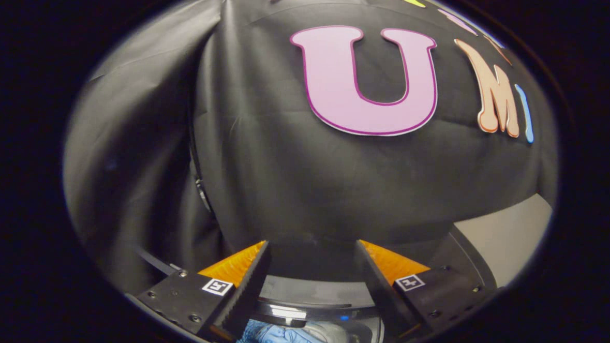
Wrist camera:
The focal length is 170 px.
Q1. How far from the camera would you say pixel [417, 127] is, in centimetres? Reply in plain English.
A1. Pixel [417, 127] sits 20 centimetres from the camera.

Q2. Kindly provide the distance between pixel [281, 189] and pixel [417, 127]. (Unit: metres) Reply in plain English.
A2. As the crow flies, pixel [281, 189] to pixel [417, 127] is 0.24 metres.

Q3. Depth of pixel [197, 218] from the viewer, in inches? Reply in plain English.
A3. Relative to the camera, pixel [197, 218] sits at a depth of 12 inches.

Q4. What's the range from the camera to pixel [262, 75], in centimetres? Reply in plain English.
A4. The camera sees pixel [262, 75] at a depth of 23 centimetres.

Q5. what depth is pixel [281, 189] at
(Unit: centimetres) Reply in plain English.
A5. Pixel [281, 189] lies at roughly 28 centimetres from the camera.

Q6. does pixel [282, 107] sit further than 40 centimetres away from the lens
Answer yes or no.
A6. No

